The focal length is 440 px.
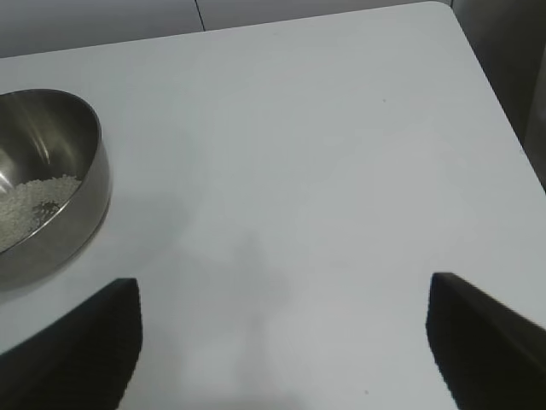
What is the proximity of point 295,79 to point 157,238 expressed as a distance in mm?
262

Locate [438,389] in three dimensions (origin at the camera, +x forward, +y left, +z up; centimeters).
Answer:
(30.6, -11.3, -13.4)

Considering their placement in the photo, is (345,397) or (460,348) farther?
(345,397)

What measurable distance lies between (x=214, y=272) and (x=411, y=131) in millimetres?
251

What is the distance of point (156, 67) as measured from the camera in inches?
23.66

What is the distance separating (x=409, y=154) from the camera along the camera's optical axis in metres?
0.445

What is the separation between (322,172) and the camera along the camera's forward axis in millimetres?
446

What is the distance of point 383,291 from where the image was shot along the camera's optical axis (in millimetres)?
357

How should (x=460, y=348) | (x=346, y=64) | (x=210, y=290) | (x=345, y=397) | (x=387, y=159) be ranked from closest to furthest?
(x=460, y=348), (x=345, y=397), (x=210, y=290), (x=387, y=159), (x=346, y=64)

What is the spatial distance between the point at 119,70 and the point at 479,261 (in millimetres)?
507

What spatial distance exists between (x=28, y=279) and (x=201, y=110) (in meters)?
0.263

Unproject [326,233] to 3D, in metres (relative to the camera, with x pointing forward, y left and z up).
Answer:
(0.399, -0.046, -0.035)

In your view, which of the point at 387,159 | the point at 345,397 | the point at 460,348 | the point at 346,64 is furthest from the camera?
the point at 346,64

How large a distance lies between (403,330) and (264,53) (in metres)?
0.404

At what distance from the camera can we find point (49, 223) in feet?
1.128

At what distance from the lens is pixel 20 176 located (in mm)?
480

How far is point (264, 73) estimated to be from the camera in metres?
0.562

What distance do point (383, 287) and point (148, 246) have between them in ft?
0.717

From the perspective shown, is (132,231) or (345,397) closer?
(345,397)

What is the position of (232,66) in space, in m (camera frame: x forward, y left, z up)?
(0.580, 0.057, 0.171)

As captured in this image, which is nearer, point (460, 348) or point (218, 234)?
point (460, 348)

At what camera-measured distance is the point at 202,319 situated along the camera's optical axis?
14.24 inches

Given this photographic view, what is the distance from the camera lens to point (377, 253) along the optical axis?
1.245ft
